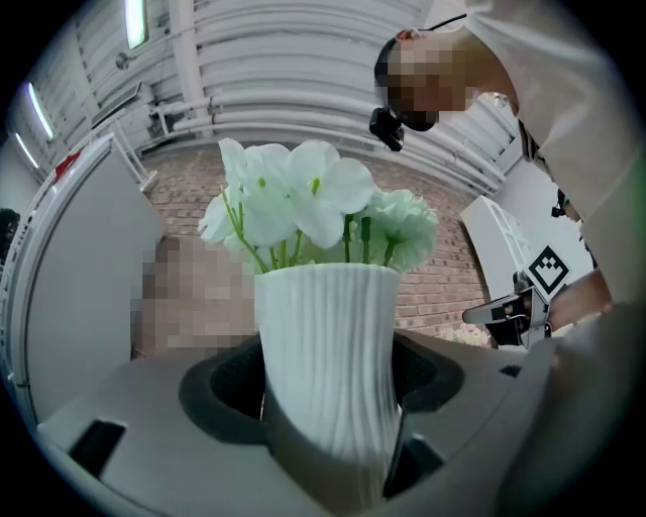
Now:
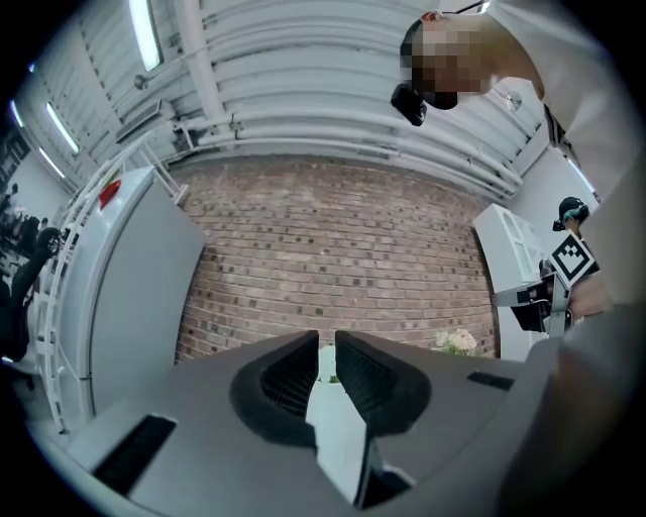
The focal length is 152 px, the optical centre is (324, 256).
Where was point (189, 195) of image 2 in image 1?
[157, 182]
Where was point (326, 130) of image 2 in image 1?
[309, 117]
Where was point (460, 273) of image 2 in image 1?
[452, 265]
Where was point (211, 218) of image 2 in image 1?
[176, 205]
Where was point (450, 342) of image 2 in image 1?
[459, 339]
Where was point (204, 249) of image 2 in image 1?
[164, 239]
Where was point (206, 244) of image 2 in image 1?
[167, 233]
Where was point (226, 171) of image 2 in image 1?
[199, 157]
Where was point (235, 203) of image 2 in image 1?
[204, 188]
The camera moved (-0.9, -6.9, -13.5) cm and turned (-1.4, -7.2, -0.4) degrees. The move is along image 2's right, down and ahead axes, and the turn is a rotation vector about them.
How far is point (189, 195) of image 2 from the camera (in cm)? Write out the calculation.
In image 1: (157, 182)
Lens distortion: too large to triangulate
Estimated depth ~ 108.1 cm
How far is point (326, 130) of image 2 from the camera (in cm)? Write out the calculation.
In image 1: (309, 117)
Lens distortion: too large to triangulate
Estimated depth ~ 108.1 cm
